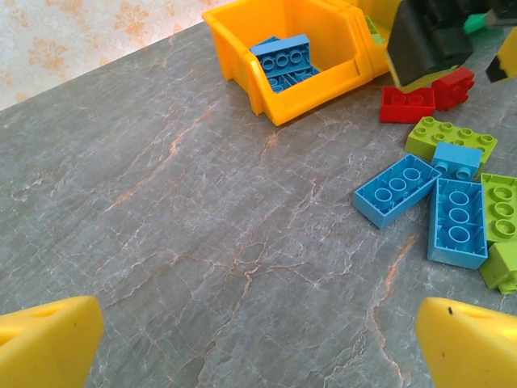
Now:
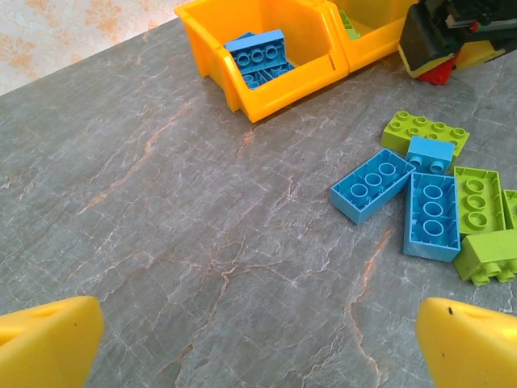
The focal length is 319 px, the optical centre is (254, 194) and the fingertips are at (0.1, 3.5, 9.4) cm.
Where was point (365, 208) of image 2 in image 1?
[389, 213]
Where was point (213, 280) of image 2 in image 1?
[236, 279]
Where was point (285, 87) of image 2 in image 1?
[309, 91]
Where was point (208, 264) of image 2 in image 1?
[231, 263]
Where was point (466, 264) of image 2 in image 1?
[493, 272]
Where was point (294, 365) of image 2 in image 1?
[316, 366]
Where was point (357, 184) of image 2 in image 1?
[381, 188]
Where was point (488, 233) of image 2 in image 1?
[515, 241]
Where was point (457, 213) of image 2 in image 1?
[484, 220]
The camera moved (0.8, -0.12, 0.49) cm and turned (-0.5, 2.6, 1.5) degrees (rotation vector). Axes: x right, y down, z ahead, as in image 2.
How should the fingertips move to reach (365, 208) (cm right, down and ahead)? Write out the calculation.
Match in image 1: (389, 213)
Lens distortion: small
Without the rotation = (389, 213) rotated by (0.5, -2.6, -1.5) degrees = (373, 207)
Disparity in x = 373 - 365 = 8 px, too small to triangulate
Depth ≈ 23.9 cm
Right of the camera = (x - centre x) · depth / focal length = (365 - 254) · 23.9 / 319 = 8.3 cm
Down from the camera = (y - centre y) · depth / focal length = (208 - 194) · 23.9 / 319 = 1.0 cm
From the fingertips = (right, down, depth) - fingertips = (8.3, 1.0, 23.9) - (0.1, 3.5, 9.4) = (8.2, -2.5, 14.5) cm
Between the fingers? no
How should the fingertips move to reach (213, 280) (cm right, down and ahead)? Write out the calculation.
Match in image 1: (236, 279)
Lens distortion: small
Without the rotation = (236, 279) rotated by (0.5, -2.6, -1.5) degrees = (224, 277)
Disparity in x = 224 - 213 = 11 px
Pixels from centre = 224 - 254 = -30 px
Depth = (focal length · move right - pixels from centre · move ahead) / disparity = (319 · 0.8 - (-30) · 0.49) / 11 = (255.2 - (-14.7)) / 11 = 269.9 / 11 = 24.5 cm
Right of the camera = (x - centre x) · depth / focal length = (213 - 254) · 24.5 / 319 = -3.1 cm
Down from the camera = (y - centre y) · depth / focal length = (280 - 194) · 24.5 / 319 = 6.6 cm
From the fingertips = (right, down, depth) - fingertips = (-3.1, 6.6, 24.5) - (0.1, 3.5, 9.4) = (-3.2, 3.1, 15.1) cm
Between the fingers? no
